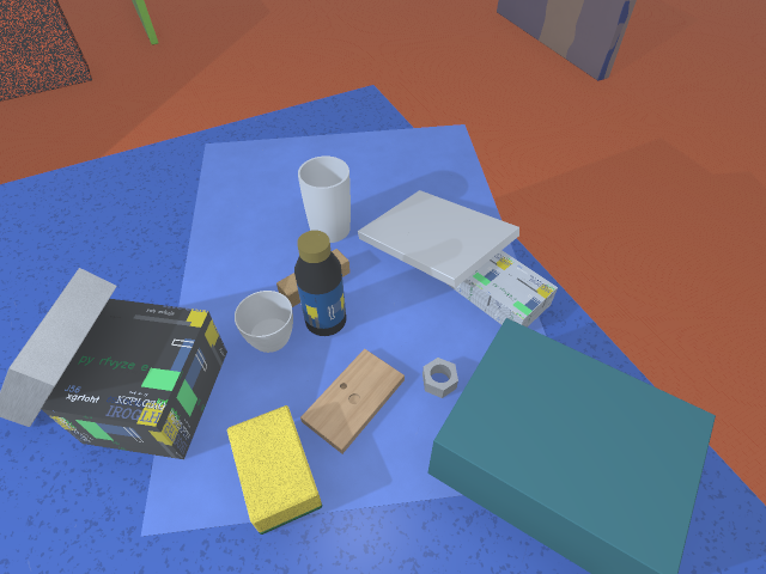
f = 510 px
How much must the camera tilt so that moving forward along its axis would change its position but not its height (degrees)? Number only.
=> 51
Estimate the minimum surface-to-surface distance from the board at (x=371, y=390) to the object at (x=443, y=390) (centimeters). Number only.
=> 1.9
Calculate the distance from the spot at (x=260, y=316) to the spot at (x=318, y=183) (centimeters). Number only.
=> 18.4
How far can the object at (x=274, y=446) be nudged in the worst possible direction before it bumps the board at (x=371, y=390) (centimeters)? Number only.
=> 0.7
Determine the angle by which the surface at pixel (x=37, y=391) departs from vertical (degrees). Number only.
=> 0
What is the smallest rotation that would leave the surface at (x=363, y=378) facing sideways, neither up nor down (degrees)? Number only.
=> 90
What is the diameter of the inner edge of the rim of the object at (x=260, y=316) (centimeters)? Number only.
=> 5.5
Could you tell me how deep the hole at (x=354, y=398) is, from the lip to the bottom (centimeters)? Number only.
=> 0.3
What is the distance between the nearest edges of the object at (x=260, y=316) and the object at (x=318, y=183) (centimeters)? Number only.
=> 11.6
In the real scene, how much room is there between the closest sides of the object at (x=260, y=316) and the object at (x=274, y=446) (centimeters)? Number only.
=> 7.5
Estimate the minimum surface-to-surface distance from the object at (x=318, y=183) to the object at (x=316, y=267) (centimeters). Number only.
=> 9.0
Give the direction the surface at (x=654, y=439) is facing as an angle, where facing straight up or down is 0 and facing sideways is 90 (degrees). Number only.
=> 0
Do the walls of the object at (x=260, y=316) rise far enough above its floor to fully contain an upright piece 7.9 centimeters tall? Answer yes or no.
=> No.
